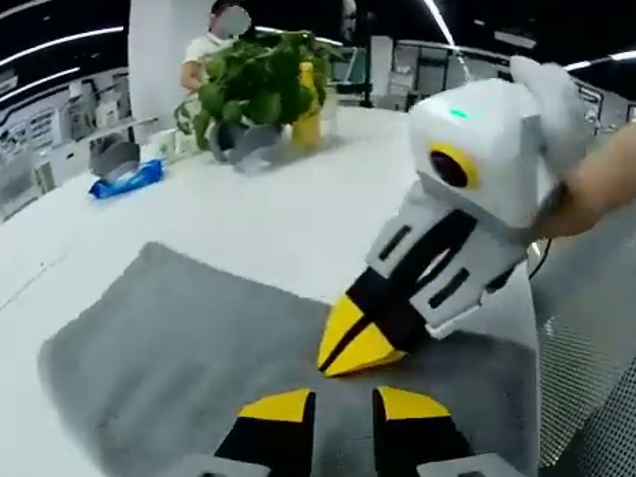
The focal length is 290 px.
Point (581, 337) is at a depth of 144 mm.
The depth of point (509, 292) is 227 mm.
Checking point (492, 108) against point (224, 102), the one with less depth is point (492, 108).
Of point (163, 87) and point (114, 189), the more remote from the camera is point (163, 87).
Point (374, 318) lies at roughly 160 mm from the camera.
